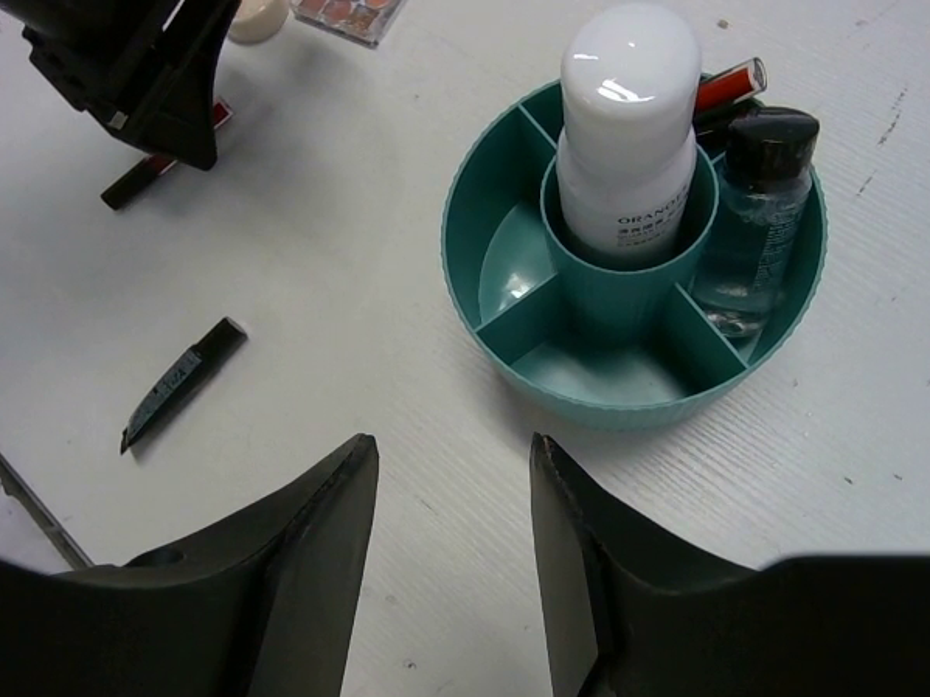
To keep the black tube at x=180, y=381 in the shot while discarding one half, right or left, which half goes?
right
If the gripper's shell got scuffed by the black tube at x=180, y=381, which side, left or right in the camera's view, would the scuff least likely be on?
right
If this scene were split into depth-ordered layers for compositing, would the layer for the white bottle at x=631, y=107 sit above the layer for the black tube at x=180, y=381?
yes
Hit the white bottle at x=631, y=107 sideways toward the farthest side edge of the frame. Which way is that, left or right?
left
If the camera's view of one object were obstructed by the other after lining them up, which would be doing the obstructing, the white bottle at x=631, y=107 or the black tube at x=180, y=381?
the white bottle
